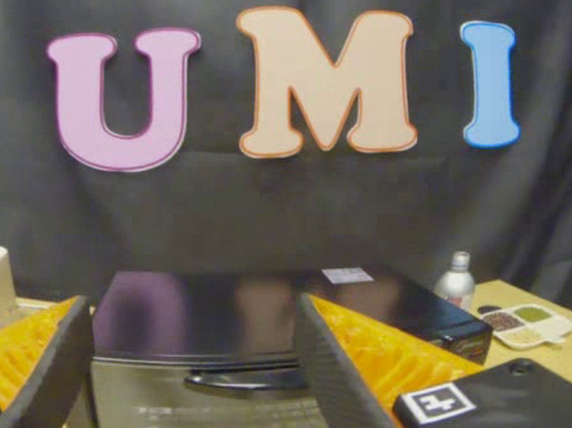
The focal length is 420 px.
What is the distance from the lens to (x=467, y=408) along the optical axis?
0.074 m

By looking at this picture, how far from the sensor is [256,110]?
0.723 m

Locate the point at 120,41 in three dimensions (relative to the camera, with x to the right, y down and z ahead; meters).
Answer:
(-0.300, -0.363, 0.667)

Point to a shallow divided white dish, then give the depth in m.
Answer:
[526,325], 0.600 m

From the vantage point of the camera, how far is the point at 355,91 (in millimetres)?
742

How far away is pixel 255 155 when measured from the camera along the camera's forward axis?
28.98 inches

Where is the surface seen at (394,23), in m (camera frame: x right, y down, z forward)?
(0.233, -0.414, 0.730)

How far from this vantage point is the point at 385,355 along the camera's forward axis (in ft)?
0.368

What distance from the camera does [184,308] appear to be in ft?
1.135

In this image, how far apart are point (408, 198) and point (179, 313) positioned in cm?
59.2

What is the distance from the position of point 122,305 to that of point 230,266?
1.447 feet

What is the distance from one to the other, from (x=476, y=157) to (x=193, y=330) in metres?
0.739

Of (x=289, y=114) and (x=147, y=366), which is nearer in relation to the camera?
(x=147, y=366)

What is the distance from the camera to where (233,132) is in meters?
0.727

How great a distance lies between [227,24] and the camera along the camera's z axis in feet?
2.258

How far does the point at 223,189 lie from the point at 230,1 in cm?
40.7

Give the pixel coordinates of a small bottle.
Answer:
(457, 281)

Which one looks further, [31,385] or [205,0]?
[205,0]
